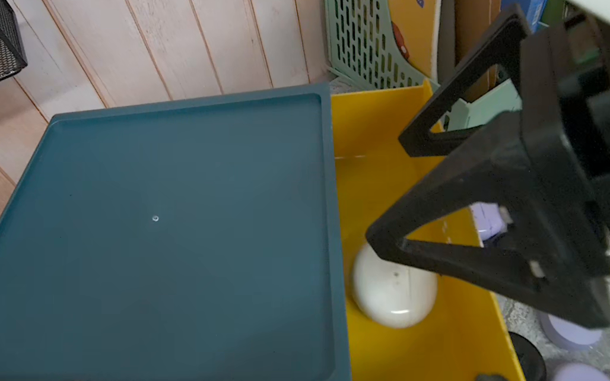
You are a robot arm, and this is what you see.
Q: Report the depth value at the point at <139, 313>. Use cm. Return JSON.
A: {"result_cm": 18.7}
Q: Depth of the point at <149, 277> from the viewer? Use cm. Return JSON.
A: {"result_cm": 19.6}
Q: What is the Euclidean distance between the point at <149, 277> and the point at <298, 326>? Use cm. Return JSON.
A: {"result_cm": 7.8}
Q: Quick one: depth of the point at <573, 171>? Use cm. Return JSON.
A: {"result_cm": 10.3}
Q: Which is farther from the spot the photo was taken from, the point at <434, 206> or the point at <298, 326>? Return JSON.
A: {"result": "point at <298, 326>"}
